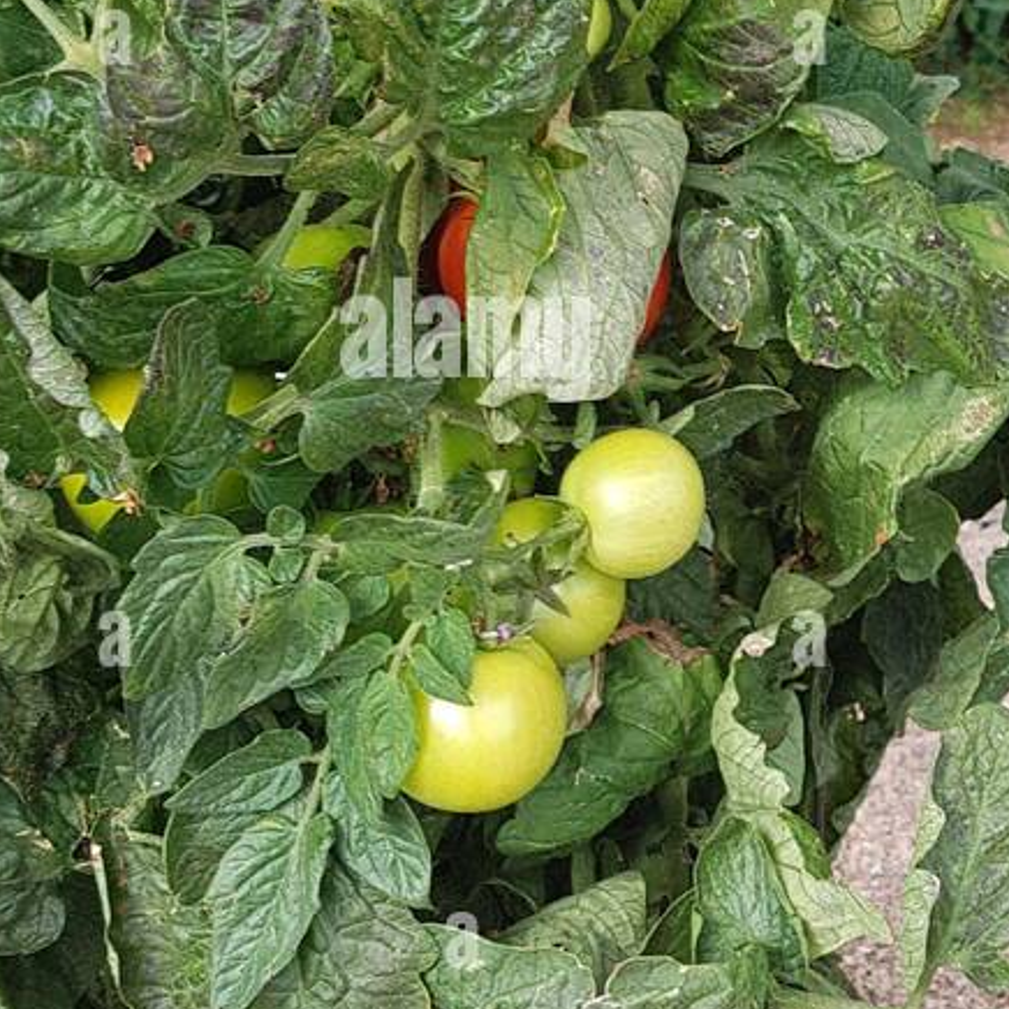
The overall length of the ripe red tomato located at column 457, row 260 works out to 2 inches.
